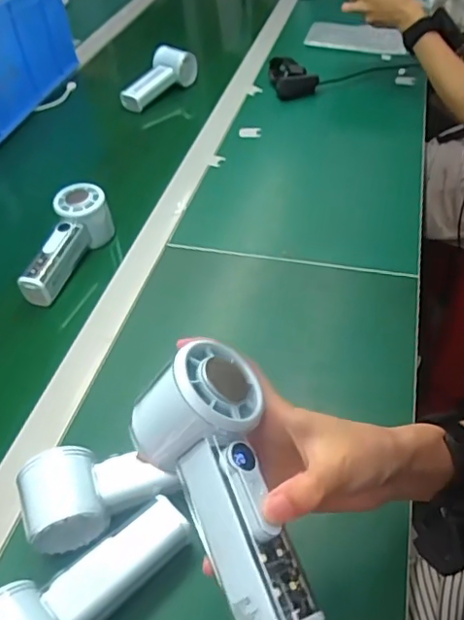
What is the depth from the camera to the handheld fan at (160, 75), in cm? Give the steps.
Opposite edges: (187, 51), (136, 113)
True span across the line of sight ≈ 13.7 cm
Span in pixels = √((187 - 136)² + (113 - 51)²) = 80 px
Focal length ≈ 560 px
Depth = focal length × true span / span in pixels = 560 × 13.7 / 80 = 95.9 cm
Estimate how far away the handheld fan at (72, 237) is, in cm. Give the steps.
Opposite edges: (104, 193), (19, 288)
True span across the line of sight ≈ 14.5 cm
Span in pixels = √((104 - 19)² + (288 - 193)²) = 127 px
Depth = focal length × true span / span in pixels = 560 × 14.5 / 127 = 63.9 cm
